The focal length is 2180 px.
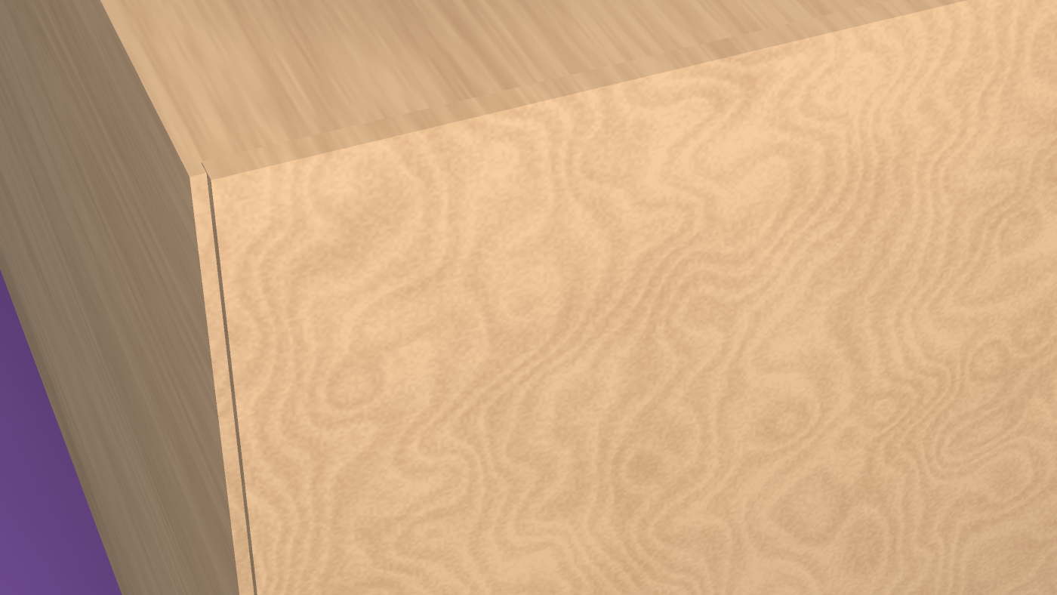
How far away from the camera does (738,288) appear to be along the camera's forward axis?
515 mm

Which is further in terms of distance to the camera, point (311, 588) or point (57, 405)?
point (57, 405)

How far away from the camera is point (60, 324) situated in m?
0.749

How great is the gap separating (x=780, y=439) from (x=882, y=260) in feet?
0.184

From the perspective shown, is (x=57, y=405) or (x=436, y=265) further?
(x=57, y=405)

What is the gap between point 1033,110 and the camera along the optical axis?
0.518m

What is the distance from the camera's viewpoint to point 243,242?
448 mm

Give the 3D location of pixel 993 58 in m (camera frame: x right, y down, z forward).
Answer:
(0.107, -0.055, 0.503)

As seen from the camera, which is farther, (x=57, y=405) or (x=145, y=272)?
(x=57, y=405)

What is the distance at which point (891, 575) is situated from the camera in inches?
24.01

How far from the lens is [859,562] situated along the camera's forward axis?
0.600 metres

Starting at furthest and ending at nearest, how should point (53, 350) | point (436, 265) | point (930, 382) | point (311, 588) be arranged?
point (53, 350)
point (930, 382)
point (311, 588)
point (436, 265)

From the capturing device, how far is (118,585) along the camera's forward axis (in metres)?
0.785

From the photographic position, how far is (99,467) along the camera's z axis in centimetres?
74.5

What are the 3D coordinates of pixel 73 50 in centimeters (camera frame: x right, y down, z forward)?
(-11.4, -6.2, 54.8)

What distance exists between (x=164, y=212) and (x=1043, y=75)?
206 mm

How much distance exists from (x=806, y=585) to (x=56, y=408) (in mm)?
358

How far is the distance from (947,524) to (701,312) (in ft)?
0.433

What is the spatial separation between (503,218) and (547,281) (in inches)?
0.92

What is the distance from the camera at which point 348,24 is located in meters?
0.480

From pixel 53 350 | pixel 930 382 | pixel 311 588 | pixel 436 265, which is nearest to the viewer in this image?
pixel 436 265

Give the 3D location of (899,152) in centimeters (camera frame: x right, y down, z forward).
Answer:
(8.7, -3.4, 50.9)

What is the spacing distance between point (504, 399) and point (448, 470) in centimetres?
2.3
